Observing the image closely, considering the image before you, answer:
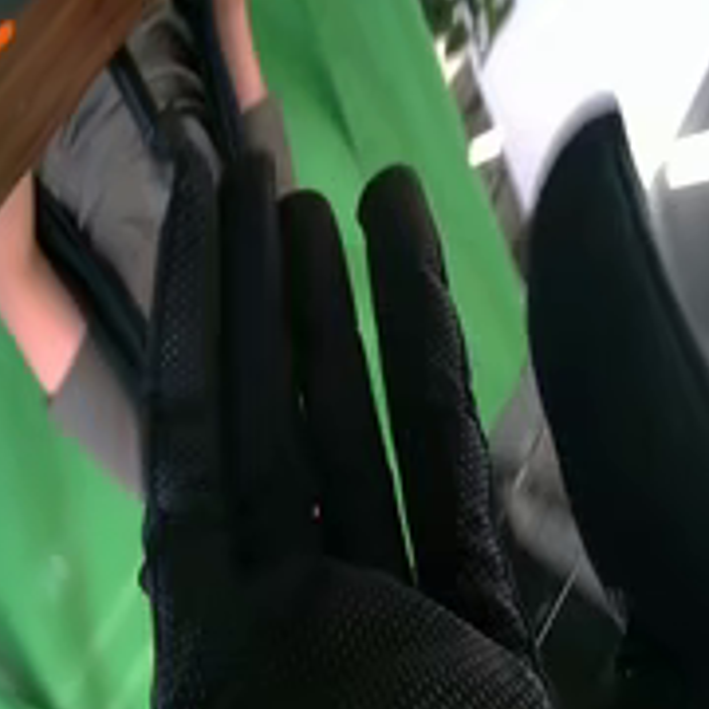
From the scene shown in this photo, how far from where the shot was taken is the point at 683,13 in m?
2.570

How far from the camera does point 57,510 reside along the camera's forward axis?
1208 millimetres

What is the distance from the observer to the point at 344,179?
1324 mm

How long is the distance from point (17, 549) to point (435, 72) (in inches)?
58.09

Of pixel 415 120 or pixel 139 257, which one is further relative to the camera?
pixel 415 120

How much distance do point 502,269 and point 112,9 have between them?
1468 millimetres

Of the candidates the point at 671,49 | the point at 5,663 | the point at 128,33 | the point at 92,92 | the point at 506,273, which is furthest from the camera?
the point at 671,49

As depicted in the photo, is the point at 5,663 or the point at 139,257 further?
the point at 5,663

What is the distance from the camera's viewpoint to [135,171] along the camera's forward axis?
2.259 feet

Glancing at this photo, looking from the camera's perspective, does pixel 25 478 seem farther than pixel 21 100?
Yes

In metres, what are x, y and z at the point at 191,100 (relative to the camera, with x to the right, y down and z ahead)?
(-0.277, -0.242, 0.742)

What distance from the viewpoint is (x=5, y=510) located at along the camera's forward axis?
1.161 meters

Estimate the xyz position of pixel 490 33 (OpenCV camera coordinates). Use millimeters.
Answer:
(964, -1289, 3223)

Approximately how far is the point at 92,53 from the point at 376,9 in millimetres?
1178

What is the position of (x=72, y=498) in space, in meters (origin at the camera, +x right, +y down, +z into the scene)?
(-0.803, 0.230, 1.222)

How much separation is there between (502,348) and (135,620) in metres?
1.327

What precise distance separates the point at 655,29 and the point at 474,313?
74.16 inches

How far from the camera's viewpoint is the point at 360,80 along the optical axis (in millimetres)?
1355

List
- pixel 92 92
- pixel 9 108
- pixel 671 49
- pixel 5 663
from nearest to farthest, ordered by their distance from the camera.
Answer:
pixel 9 108, pixel 92 92, pixel 5 663, pixel 671 49

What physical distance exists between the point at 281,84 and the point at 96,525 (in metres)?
0.888

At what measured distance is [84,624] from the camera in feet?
4.062

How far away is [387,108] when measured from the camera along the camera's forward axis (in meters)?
1.399

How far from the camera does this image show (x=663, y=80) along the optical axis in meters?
2.701
